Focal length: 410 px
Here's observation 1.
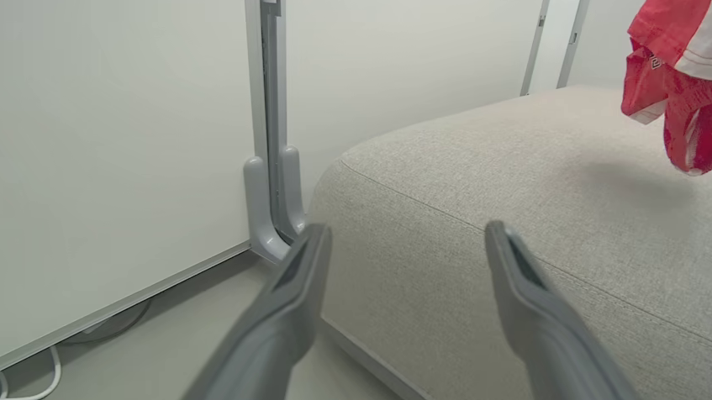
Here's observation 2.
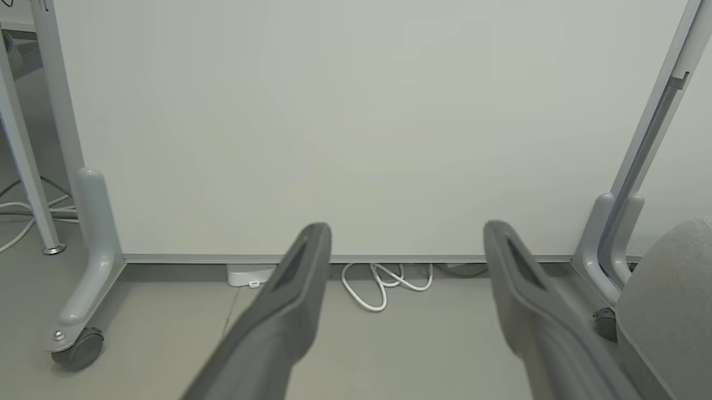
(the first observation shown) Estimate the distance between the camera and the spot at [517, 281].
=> Somewhere near 73 mm.
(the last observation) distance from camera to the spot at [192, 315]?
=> Around 775 mm.
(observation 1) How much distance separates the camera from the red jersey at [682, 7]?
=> It's roughly 291 mm from the lens.
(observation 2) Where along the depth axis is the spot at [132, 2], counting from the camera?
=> Roughly 596 mm from the viewpoint.
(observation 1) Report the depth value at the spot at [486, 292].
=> 362 mm.
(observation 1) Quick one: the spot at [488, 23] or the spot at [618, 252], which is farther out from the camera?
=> The spot at [488, 23], it's more distant.
